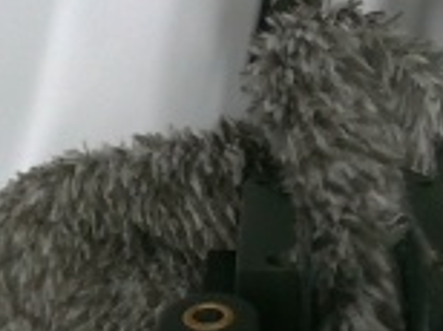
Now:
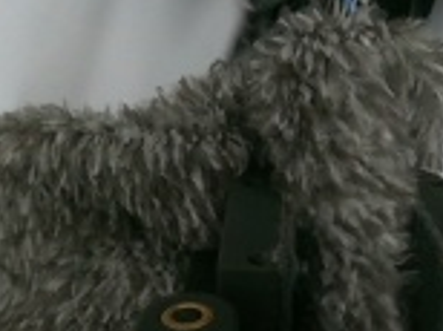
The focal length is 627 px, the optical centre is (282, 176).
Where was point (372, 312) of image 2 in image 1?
moved
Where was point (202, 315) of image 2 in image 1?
on the gripper
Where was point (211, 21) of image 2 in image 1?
hidden
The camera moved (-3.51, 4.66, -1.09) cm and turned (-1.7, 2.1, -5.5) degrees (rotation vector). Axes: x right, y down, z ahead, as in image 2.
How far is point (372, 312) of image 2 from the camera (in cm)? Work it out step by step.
In image 1: it moved, so can't triangulate
Depth by eye ~ 8.2 cm
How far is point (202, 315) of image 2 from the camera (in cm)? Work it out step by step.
In image 1: it moves with the camera, so can't triangulate
Depth by eye ~ 7.2 cm
